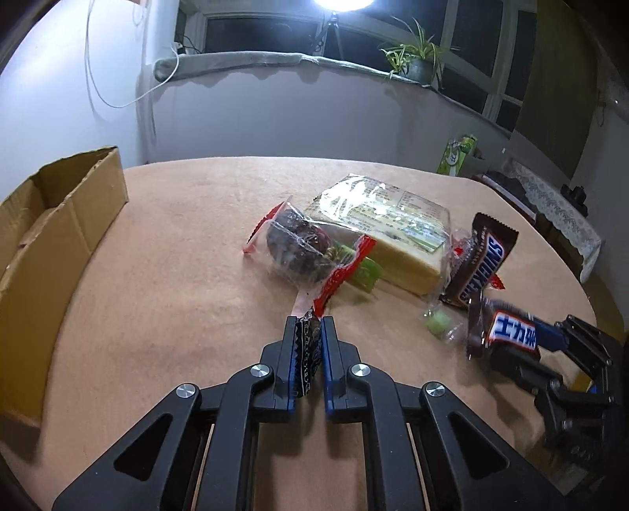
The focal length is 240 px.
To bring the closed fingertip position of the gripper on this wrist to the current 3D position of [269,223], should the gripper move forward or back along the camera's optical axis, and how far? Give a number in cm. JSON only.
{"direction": "forward", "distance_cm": 2.3}

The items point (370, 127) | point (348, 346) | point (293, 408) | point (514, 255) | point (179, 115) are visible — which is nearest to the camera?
point (293, 408)

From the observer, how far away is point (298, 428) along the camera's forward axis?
9.3 cm

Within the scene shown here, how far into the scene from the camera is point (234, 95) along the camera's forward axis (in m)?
0.550

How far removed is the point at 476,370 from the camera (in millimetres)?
123

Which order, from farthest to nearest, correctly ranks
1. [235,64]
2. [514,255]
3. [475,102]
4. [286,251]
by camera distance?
[475,102]
[235,64]
[514,255]
[286,251]

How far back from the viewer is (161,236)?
0.573ft

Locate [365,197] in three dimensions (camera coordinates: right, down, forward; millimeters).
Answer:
(45, -52, 188)

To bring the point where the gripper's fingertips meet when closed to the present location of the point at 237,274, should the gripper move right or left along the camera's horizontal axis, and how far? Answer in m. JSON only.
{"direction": "left", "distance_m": 0.049}

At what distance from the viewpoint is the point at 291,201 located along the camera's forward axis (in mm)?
237

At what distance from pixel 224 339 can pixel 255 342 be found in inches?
0.69

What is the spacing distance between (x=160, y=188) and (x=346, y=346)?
258 millimetres

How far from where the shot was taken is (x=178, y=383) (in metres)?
0.098

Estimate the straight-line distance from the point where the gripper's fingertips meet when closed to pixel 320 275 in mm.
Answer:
31

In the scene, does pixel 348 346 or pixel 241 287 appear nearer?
pixel 348 346

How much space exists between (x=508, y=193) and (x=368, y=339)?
1029 mm

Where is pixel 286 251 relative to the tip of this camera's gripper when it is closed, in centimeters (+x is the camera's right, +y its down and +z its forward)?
(-1.4, -4.1, 1.9)

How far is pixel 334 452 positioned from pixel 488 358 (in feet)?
0.337

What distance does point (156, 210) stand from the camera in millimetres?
199

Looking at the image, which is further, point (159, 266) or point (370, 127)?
point (370, 127)

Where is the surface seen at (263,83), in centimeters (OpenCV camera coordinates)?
(-13.4, -51.1, 54.8)

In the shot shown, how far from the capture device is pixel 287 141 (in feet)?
2.259

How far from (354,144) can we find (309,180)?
57.5 cm

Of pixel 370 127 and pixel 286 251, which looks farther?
pixel 370 127

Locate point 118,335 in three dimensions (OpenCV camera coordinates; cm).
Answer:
(-11.5, 4.4, 10.7)

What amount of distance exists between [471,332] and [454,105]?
39.39 inches

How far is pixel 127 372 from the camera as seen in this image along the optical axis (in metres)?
0.093
